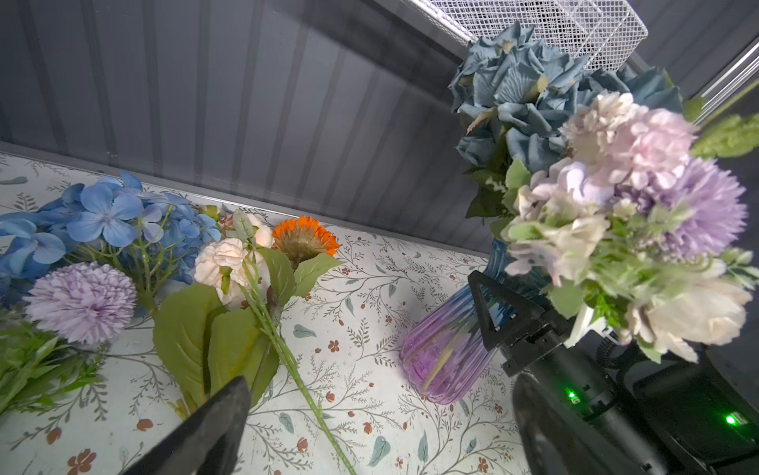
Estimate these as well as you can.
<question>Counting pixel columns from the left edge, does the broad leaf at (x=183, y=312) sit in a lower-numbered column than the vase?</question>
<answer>Yes.</answer>
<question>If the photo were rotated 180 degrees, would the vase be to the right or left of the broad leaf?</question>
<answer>Left.</answer>
